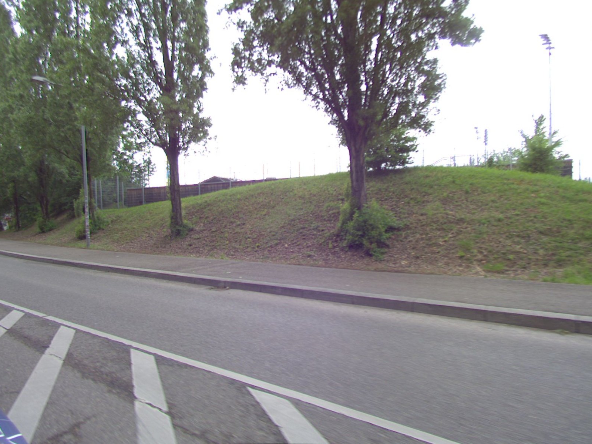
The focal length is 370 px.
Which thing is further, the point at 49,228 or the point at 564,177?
the point at 49,228

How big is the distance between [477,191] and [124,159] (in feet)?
112

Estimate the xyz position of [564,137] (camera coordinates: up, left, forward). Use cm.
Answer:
(320, -1042, 1490)

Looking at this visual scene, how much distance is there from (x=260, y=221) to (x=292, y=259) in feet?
14.8

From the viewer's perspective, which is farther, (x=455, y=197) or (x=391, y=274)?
(x=455, y=197)

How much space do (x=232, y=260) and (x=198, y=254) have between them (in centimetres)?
252

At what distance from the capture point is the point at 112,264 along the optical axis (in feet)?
39.9

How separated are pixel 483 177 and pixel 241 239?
31.4 feet

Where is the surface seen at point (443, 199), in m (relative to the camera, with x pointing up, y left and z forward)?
(0.76, -5.06, 13.01)

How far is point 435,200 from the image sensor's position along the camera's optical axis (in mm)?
13125

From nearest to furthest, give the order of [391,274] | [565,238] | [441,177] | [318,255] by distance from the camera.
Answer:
[391,274], [565,238], [318,255], [441,177]

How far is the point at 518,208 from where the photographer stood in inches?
446

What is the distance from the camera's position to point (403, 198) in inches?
549

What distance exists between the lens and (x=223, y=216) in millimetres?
18430

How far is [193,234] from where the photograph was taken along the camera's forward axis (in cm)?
1760

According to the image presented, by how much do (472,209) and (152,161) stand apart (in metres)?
35.3

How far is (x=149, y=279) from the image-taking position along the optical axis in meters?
10.0

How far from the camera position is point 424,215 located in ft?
40.7

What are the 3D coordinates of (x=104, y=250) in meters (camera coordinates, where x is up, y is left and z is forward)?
(-1.43, 9.90, 18.58)

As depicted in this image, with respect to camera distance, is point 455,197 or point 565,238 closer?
point 565,238

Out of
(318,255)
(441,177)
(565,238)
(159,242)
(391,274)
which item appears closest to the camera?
(391,274)

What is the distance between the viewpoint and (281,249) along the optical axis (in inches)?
534

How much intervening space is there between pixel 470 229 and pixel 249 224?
8.98 meters
